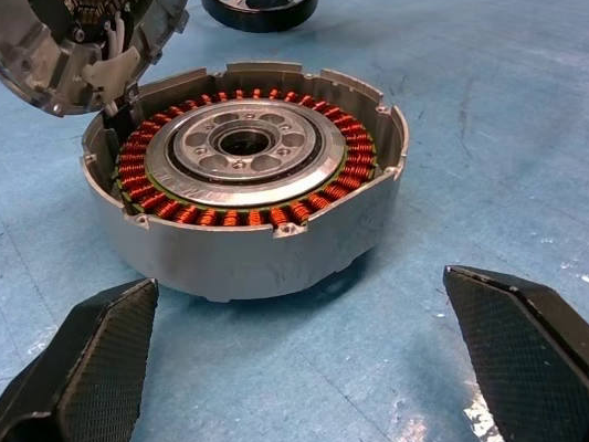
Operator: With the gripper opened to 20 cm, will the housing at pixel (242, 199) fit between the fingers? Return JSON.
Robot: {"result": true}
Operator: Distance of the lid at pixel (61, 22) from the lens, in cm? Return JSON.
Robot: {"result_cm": 10.8}
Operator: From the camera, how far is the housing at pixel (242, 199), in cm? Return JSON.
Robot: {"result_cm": 11.3}
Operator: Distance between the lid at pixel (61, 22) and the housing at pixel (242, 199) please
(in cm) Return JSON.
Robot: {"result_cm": 6.4}
